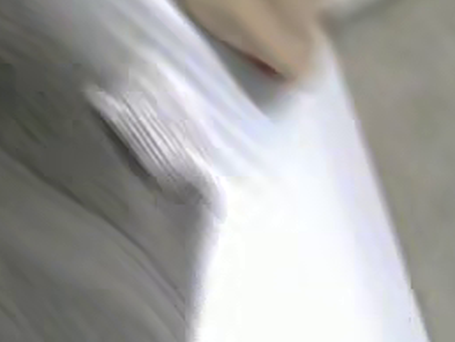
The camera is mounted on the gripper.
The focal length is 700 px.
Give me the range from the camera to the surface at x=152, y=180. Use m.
About 0.341 metres.
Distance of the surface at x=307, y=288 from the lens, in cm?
Close to 46.1 centimetres.
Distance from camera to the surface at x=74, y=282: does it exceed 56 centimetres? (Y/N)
N.
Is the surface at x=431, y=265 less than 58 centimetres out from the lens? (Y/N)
N.
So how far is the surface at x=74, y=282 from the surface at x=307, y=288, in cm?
Close to 23.4 centimetres.
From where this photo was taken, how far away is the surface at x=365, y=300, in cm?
Roughly 56.2 centimetres from the viewpoint.
